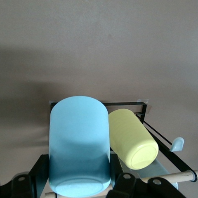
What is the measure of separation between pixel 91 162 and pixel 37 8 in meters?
0.272

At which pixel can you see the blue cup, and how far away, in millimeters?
(79, 144), 137 millimeters

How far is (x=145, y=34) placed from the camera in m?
0.351

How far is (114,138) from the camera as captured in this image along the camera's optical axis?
249 millimetres

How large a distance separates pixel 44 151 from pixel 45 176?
252 millimetres

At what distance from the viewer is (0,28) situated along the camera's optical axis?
0.263 meters

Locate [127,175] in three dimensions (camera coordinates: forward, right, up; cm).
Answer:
(11.5, 2.0, -5.5)

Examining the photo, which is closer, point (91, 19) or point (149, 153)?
point (149, 153)

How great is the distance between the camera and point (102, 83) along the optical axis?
1.175 feet

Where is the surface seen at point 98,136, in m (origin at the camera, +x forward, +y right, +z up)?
(0.147, -0.001, -0.034)

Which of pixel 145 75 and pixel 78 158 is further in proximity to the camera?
pixel 145 75

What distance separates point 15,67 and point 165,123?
404mm

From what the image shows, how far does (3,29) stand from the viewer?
26.5 cm

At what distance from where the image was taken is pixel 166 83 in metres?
0.414

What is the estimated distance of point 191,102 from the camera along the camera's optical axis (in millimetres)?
466

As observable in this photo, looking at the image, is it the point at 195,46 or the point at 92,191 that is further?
the point at 195,46

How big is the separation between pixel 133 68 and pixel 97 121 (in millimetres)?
247

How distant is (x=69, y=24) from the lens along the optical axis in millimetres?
296
